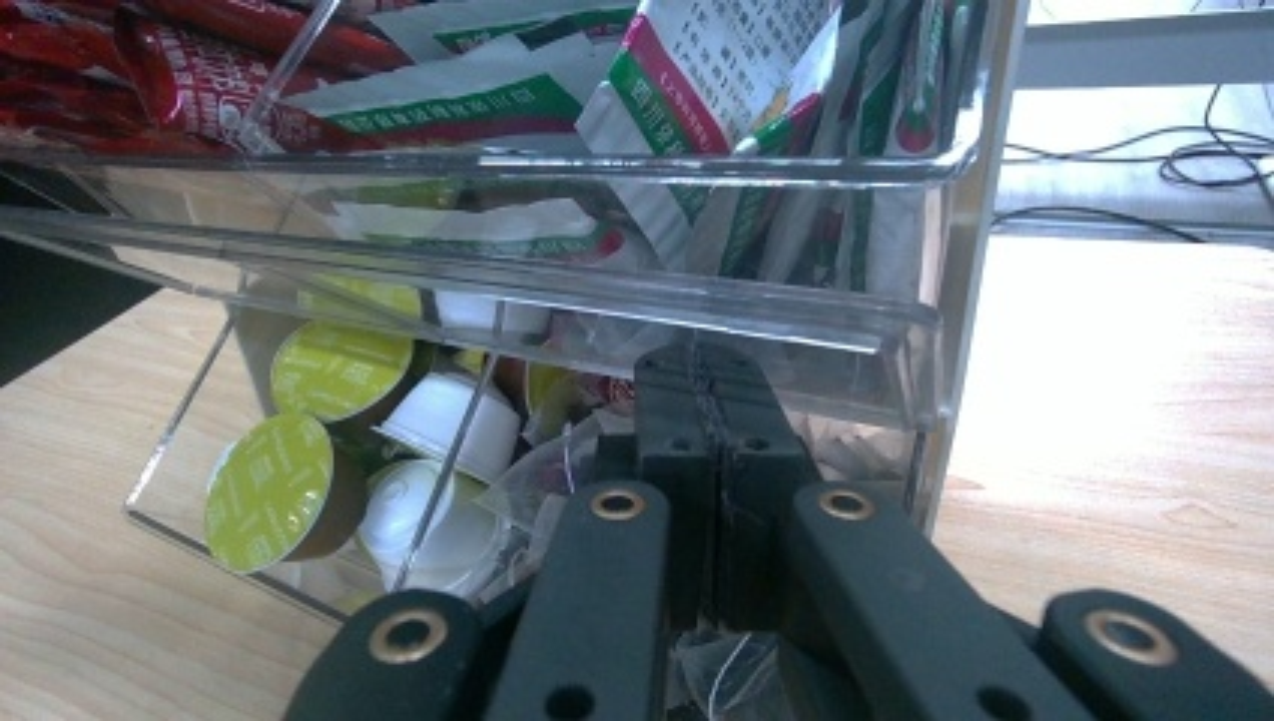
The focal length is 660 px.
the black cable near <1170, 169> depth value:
167 centimeters.
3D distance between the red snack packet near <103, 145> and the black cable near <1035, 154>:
215 centimeters.
